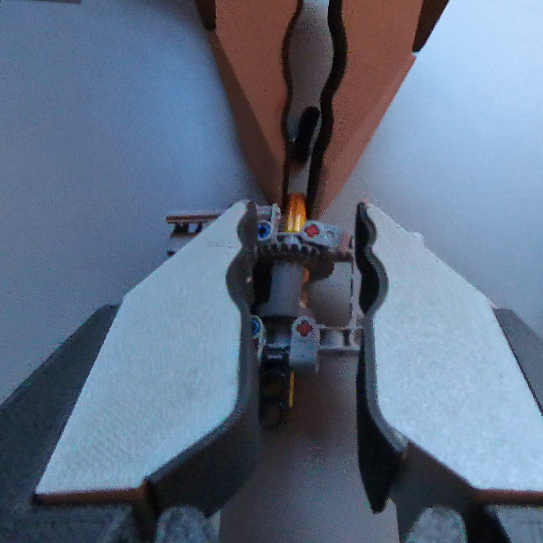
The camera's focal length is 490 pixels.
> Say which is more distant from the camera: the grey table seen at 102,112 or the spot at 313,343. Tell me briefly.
The farther one is the grey table seen at 102,112.
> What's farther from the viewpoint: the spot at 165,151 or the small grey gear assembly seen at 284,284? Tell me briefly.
The spot at 165,151.
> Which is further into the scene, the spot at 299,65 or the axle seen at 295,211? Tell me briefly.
I'd go with the spot at 299,65.
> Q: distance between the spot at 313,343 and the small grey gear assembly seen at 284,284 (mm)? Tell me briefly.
Somewhere around 21 millimetres.
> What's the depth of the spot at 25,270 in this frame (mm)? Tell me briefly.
It's 184 millimetres away.
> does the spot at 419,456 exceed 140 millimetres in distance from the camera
no
